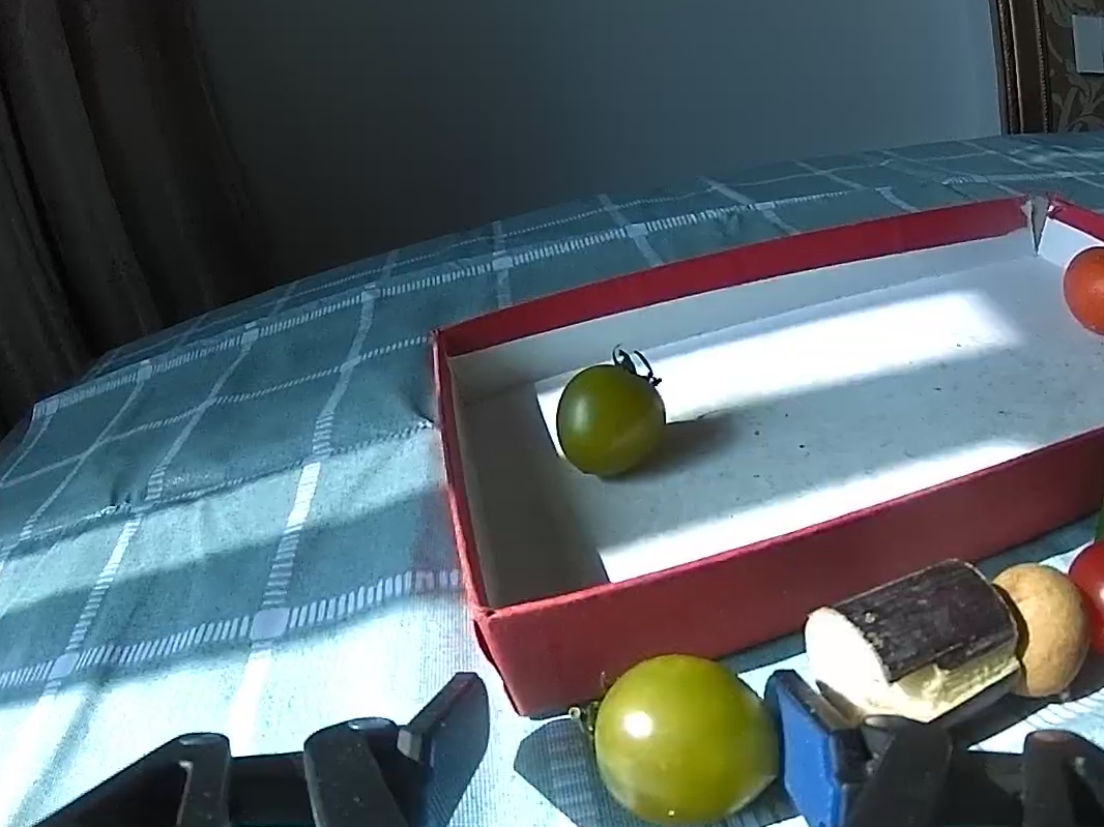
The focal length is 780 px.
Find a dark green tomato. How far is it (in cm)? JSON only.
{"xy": [611, 420], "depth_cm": 23.4}
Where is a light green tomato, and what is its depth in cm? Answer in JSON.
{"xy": [686, 741], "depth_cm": 12.5}
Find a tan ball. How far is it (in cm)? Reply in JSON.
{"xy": [1046, 627], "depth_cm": 14.2}
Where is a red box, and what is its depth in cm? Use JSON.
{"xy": [647, 632], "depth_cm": 16.1}
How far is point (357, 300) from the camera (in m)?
0.48
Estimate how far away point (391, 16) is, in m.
0.97
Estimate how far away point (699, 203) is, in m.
0.55
